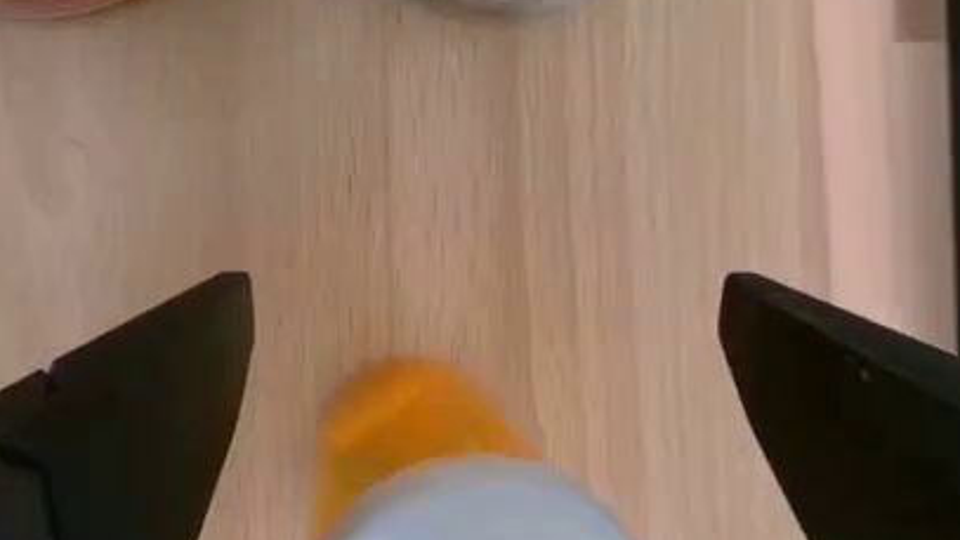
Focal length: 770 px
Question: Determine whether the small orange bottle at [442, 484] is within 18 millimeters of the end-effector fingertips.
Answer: nope

